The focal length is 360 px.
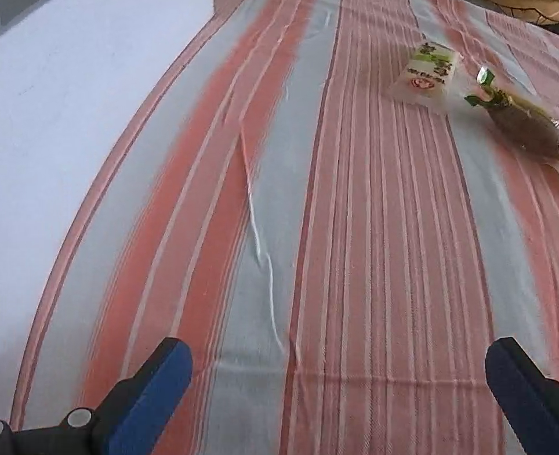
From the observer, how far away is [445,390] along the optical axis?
0.110 m

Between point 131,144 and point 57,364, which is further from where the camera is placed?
point 131,144

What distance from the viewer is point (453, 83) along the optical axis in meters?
0.232

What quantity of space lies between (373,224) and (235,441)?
0.107 metres

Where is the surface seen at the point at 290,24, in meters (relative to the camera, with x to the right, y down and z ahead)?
(0.004, -0.185, 0.288)

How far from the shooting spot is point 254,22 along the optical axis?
29.3 cm

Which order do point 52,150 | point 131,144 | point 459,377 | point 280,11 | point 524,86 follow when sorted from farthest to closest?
point 280,11 > point 524,86 > point 131,144 > point 52,150 > point 459,377

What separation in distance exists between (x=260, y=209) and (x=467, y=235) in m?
0.098

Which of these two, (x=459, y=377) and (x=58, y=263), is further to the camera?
(x=58, y=263)

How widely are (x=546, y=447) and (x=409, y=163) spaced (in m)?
0.153

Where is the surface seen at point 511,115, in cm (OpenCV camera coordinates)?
(14.6, -7.4, 18.5)

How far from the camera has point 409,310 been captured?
131mm

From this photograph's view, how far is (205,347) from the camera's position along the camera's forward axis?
0.411ft

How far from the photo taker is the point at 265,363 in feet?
0.399

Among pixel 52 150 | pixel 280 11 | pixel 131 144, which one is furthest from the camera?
pixel 280 11

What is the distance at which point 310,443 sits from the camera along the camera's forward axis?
4.08 inches

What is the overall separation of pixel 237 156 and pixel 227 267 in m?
0.066

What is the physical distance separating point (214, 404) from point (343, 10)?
0.358 m

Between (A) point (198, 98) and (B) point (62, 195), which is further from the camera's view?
(A) point (198, 98)

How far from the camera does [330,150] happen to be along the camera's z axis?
0.185 meters

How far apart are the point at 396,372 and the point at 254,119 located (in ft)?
0.508

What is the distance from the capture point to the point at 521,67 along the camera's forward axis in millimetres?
265

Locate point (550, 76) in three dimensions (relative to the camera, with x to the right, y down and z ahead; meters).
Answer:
(0.269, -0.160, 0.262)
